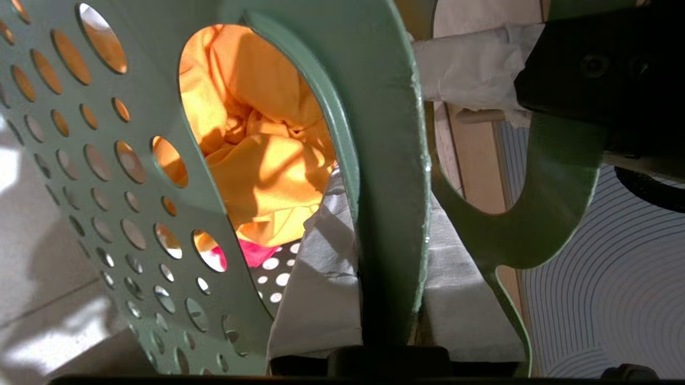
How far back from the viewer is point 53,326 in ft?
1.290

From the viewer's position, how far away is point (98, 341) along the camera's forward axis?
0.417 meters

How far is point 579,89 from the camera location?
0.107m

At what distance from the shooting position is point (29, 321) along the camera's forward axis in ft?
1.250

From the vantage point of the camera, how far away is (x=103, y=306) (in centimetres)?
42.1

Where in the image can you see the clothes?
(256,144)

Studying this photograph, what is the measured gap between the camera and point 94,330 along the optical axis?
0.415 meters

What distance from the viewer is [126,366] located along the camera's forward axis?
0.435 meters

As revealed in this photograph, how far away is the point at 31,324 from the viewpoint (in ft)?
1.253
